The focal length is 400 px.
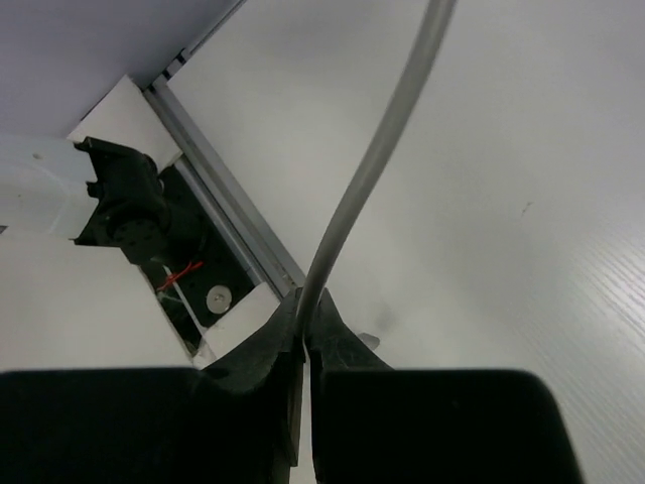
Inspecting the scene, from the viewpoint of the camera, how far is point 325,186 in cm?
40.1

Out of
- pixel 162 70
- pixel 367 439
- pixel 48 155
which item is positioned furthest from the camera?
pixel 162 70

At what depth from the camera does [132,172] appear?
334mm

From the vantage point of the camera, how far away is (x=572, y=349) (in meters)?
0.29

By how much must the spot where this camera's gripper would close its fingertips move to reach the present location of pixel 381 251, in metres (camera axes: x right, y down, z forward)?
(0.057, -0.013, 0.212)

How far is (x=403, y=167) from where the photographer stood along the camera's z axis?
1.223ft

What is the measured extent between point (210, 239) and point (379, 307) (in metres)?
0.20

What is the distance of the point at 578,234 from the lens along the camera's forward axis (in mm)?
303

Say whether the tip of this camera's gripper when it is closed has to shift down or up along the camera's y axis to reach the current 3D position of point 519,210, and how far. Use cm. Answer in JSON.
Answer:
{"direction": "up", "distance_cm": 4.8}

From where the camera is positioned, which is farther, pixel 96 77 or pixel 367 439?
pixel 96 77

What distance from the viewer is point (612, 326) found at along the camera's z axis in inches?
11.07

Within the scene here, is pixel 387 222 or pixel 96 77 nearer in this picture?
pixel 387 222

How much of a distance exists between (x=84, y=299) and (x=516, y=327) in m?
0.49

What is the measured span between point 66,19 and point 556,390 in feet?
2.08

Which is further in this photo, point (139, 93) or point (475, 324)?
point (139, 93)

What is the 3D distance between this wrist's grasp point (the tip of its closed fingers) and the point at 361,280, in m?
0.22

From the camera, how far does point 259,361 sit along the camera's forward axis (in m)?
0.08

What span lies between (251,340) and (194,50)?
0.56m

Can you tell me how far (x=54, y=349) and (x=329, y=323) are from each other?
0.53 meters

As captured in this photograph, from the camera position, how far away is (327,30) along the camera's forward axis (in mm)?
449

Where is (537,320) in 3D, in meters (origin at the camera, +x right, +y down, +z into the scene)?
(0.162, 0.057, 0.300)

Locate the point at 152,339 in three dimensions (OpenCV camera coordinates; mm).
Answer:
(-191, 105, 441)

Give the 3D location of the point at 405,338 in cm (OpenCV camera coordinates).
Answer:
(6.8, 7.9, 33.5)

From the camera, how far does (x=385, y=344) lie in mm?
340

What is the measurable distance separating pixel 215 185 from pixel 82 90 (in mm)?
264

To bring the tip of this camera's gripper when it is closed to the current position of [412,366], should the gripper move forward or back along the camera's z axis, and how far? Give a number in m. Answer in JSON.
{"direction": "forward", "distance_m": 0.178}

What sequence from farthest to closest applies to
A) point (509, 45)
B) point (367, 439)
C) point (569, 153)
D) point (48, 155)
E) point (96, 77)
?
point (96, 77)
point (509, 45)
point (569, 153)
point (48, 155)
point (367, 439)
